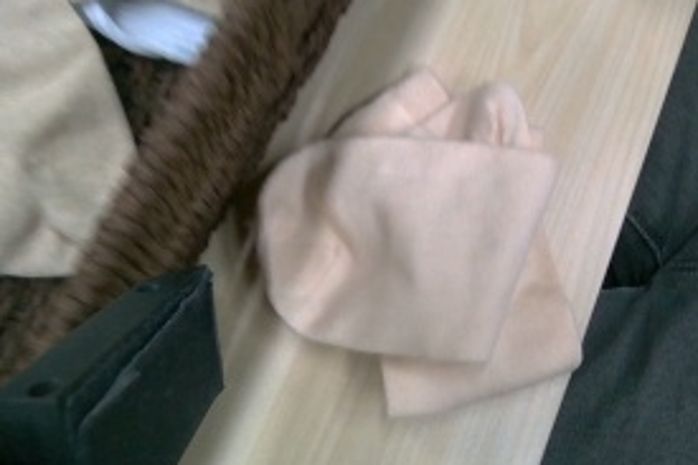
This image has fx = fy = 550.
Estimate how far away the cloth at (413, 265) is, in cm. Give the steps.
Actual size ~ 12.8 cm
Opposite edges: (392, 90), (432, 413)
Size in the image = sqrt((432 - 392)**2 + (413 - 90)**2) = 325 px
Distance = focal length * actual size / size in the image = 550 * 12.8 / 325 = 21.7 cm
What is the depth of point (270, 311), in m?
0.205
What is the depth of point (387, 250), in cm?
20.2
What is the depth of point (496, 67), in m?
0.242
